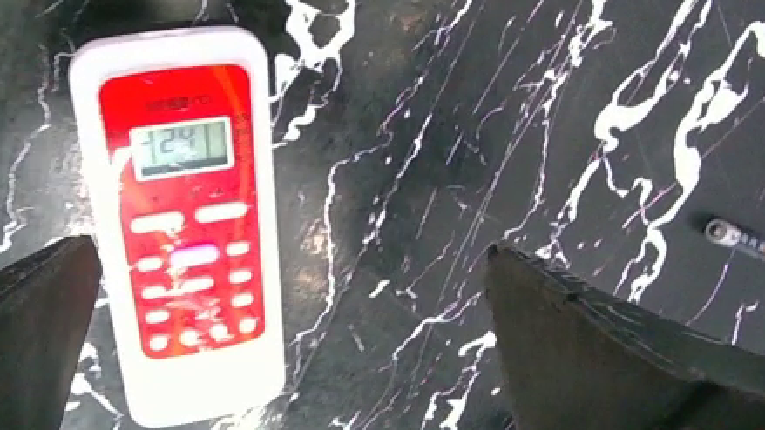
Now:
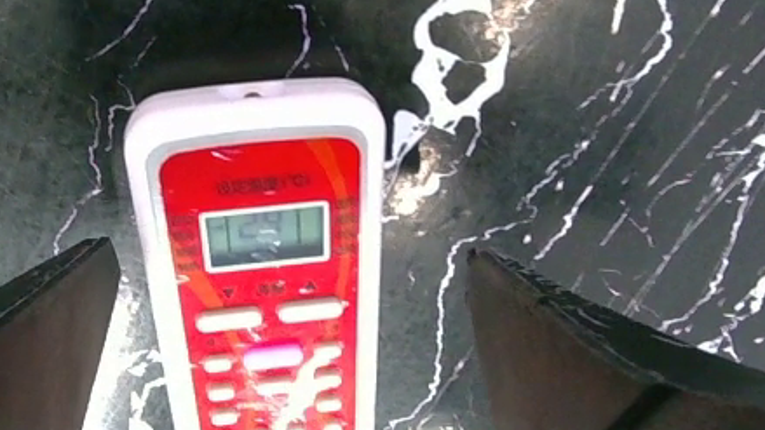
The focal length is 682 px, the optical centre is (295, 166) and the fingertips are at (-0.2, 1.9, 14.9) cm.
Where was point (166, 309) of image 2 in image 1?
[106, 216]
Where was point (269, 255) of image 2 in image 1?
[185, 164]
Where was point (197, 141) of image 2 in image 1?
[127, 69]
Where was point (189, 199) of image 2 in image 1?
[122, 116]
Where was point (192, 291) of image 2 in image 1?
[127, 198]
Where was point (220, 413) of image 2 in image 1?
[153, 312]
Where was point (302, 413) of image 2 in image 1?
[221, 310]
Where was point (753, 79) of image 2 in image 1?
[535, 26]
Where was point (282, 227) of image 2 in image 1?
[194, 140]
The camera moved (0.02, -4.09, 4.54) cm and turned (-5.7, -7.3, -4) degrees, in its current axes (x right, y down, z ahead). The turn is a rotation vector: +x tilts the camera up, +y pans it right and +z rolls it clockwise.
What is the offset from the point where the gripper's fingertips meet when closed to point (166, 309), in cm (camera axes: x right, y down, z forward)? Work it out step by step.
In image 1: (106, 216)
Lens distortion: small
With the camera's turn undone = (106, 216) rotated by (5.7, 7.3, 4) degrees = (196, 138)
Shift in y = 138 - 309 = -171 px
Pixels from centre = 138 - 166 = -28 px
Depth = (focal length × move down - pixels from centre × move ahead) / shift = (682 × (-4.09) - (-28) × 4.54) / (-171) = (-2789.38 - (-127.12)) / (-171) = -2662.26 / (-171) = 15.6 cm
Right of the camera = (x - centre x) × depth / focal length = (166 - 295) × 15.6 / 682 = -3.0 cm
Down from the camera = (y - centre y) × depth / focal length = (309 - 166) × 15.6 / 682 = 3.3 cm
From the fingertips = (right, down, depth) - fingertips = (-3.0, 3.3, 15.6) - (-0.2, 1.9, 14.9) = (-2.8, 1.4, 0.7) cm
Would closing now pinch that exact spot? maybe
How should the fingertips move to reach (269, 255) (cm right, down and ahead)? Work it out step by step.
In image 1: (185, 164)
Lens distortion: small
With the camera's turn undone = (185, 164) rotated by (5.7, 7.3, 4) degrees = (275, 92)
Shift in y = 92 - 255 = -163 px
Pixels from centre = 92 - 166 = -74 px
Depth = (focal length × move down - pixels from centre × move ahead) / shift = (682 × (-4.09) - (-74) × 4.54) / (-163) = (-2789.38 - (-335.96)) / (-163) = -2453.42 / (-163) = 15.1 cm
Right of the camera = (x - centre x) × depth / focal length = (269 - 295) × 15.1 / 682 = -0.6 cm
Down from the camera = (y - centre y) × depth / focal length = (255 - 166) × 15.1 / 682 = 2.0 cm
From the fingertips = (right, down, depth) - fingertips = (-0.6, 2.0, 15.1) - (-0.2, 1.9, 14.9) = (-0.4, 0.1, 0.2) cm
Would closing now pinch that exact spot? yes
